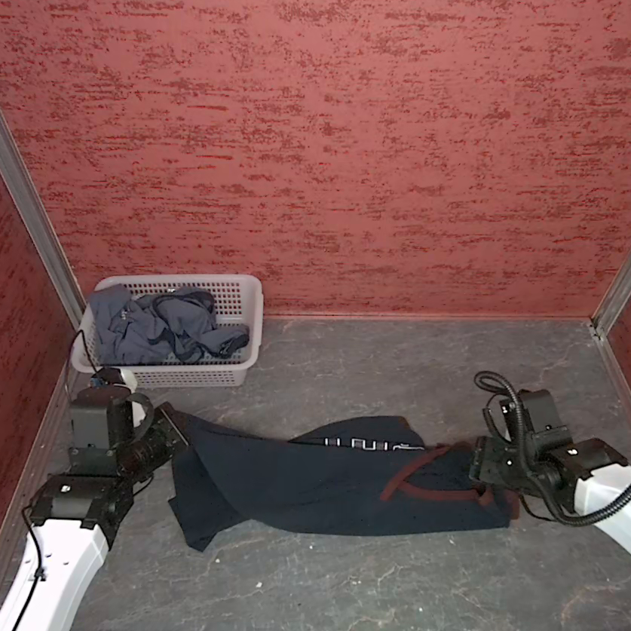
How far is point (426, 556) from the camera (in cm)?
90.0
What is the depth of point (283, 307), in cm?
126.0
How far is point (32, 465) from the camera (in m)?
1.046
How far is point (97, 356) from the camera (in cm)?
108.0
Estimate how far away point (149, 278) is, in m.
1.179
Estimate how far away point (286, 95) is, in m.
0.883
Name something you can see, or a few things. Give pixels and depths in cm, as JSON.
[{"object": "grey-blue tank top in basket", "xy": [128, 325], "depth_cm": 110.8}, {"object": "white plastic laundry basket", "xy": [238, 299], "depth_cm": 120.4}]
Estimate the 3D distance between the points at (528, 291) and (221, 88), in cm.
75.6
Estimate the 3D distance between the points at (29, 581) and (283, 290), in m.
0.833
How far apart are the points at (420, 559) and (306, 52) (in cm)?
82.0
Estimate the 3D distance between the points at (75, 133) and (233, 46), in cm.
32.4
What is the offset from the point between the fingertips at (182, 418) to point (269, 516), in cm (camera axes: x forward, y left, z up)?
11.1, -11.9, -17.4
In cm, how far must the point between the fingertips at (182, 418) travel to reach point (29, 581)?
35.4
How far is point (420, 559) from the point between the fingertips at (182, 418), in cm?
44.9
